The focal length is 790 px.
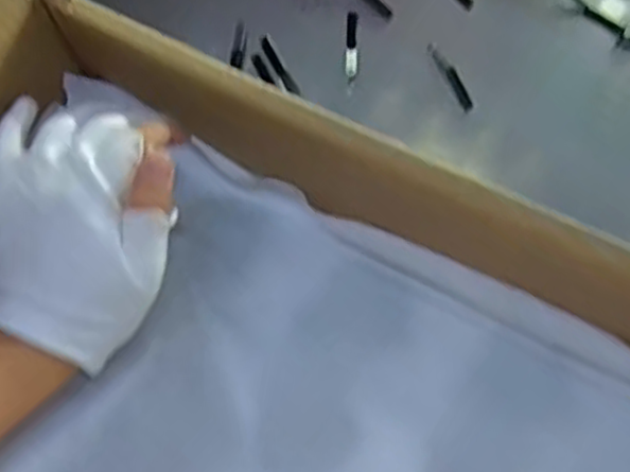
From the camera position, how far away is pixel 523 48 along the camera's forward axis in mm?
490

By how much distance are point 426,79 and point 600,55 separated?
4.37 inches

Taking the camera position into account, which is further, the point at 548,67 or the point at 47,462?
the point at 548,67

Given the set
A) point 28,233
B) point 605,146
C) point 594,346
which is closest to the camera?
point 28,233

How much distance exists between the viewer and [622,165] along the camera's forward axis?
0.48 meters

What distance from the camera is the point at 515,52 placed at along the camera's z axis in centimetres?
49.0

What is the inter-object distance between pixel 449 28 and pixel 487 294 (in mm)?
171

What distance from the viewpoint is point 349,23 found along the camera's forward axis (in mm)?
494

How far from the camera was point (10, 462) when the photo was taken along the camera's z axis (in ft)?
1.25

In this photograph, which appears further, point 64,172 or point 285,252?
point 285,252

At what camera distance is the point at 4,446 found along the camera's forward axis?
0.38 meters

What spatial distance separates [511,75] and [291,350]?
0.718 feet

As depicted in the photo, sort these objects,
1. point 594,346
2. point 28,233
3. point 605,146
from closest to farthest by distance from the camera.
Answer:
1. point 28,233
2. point 594,346
3. point 605,146

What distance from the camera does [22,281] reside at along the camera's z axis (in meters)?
0.39

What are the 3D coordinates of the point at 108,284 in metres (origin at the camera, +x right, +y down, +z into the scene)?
(-0.099, 0.023, 0.385)

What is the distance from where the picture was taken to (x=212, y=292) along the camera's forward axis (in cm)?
45.0

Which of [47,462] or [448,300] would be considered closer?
[47,462]

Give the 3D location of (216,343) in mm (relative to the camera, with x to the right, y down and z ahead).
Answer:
(-54, 59, 436)

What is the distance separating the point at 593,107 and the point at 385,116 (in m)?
0.13

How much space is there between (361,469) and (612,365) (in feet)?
0.48

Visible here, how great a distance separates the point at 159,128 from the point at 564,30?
0.27m

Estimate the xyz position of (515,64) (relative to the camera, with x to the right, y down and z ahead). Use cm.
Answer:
(12.6, -10.8, 48.8)

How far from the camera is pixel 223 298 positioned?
0.45 m
